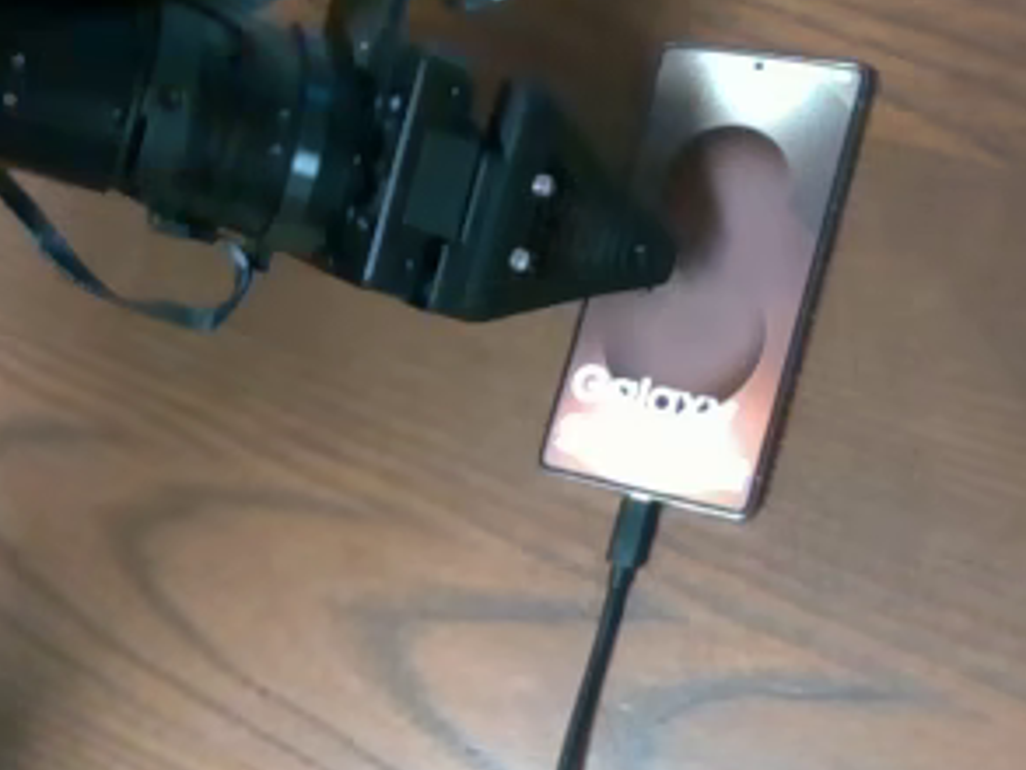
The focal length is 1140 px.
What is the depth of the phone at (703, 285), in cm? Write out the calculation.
Actual span ≈ 16.1 cm
Edge pixels: (647, 494), (766, 54)
Span in the image = sqrt((766 - 647)^2 + (494 - 54)^2) = 456 px
Distance from the camera = focal length * actual span / span in the image = 1140 * 16.1 / 456 = 40.2 cm
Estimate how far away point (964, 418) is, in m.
0.371
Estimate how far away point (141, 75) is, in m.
0.263
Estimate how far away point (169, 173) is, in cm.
27.5
